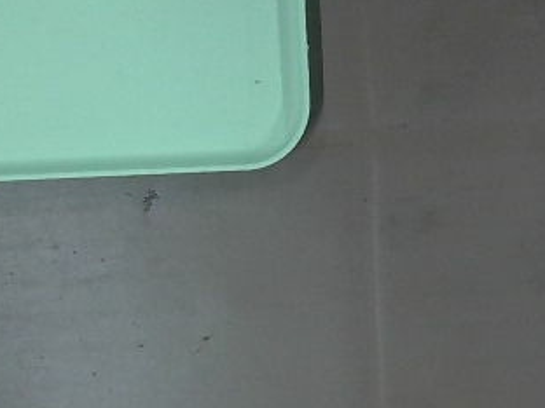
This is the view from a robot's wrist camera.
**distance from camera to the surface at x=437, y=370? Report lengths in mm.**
448

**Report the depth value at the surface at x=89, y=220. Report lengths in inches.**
17.6

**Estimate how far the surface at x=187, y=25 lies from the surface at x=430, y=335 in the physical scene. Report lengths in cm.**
21.0

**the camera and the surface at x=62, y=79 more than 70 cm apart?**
no

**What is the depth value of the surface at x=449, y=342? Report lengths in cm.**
44.5

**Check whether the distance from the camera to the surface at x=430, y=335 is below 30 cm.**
no

